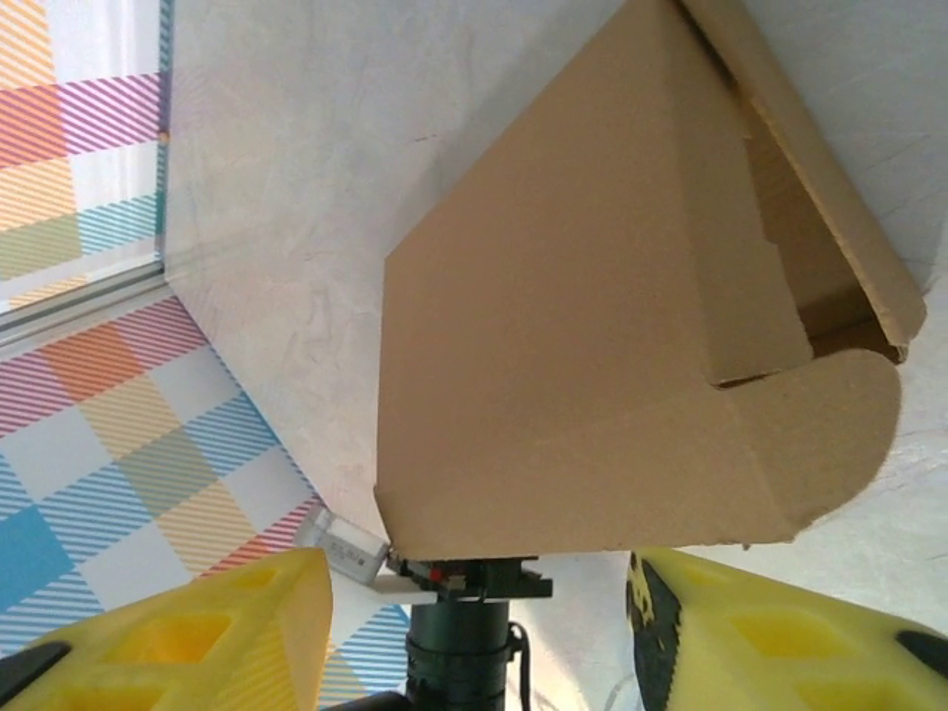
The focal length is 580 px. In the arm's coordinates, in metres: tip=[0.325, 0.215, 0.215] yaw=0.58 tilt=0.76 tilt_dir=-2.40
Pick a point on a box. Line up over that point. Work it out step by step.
Box: at (653, 317)
Where the gripper would land: (696, 370)
Error right in the image ≈ -0.018 m
Error up in the image ≈ 0.004 m
Image right, in the arm's axes = (cos(yaw), sin(yaw)) = (cos(0.58), sin(0.58)) = (0.836, 0.548)
Image up, in the arm's axes = (-sin(yaw), cos(yaw)) = (-0.548, 0.836)
Move = error right * image right + error up * image up = -0.018 * (0.836, 0.548) + 0.004 * (-0.548, 0.836) = (-0.017, -0.007) m
Target = tip + move = (0.325, 0.215) + (-0.017, -0.007) = (0.308, 0.208) m
Distance to move = sqrt((-0.017)^2 + (-0.007)^2) = 0.018 m
Already lined up (within 0.02 m)? 0.018 < 0.02, so yes
